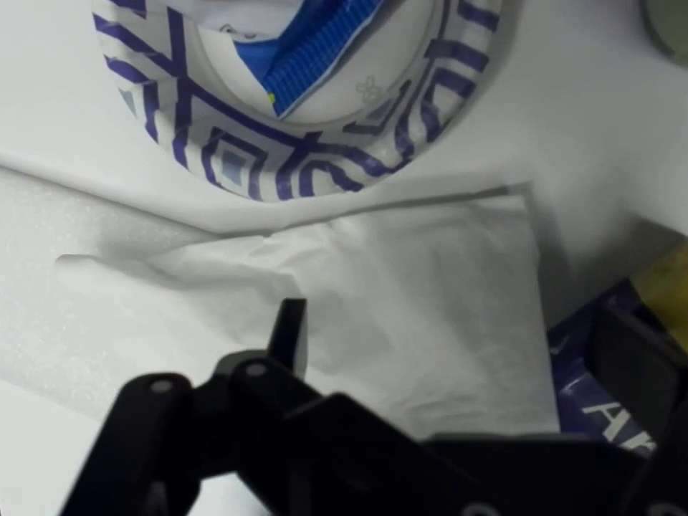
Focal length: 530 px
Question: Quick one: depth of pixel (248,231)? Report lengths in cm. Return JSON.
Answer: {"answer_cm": 23.5}

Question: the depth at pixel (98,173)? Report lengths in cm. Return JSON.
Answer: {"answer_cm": 25.4}

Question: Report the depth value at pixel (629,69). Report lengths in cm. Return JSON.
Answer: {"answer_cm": 17.5}

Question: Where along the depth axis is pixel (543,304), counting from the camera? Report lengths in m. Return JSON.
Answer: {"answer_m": 0.200}

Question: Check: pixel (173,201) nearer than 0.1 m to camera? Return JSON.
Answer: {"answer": false}

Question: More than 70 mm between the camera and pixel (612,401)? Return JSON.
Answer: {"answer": true}

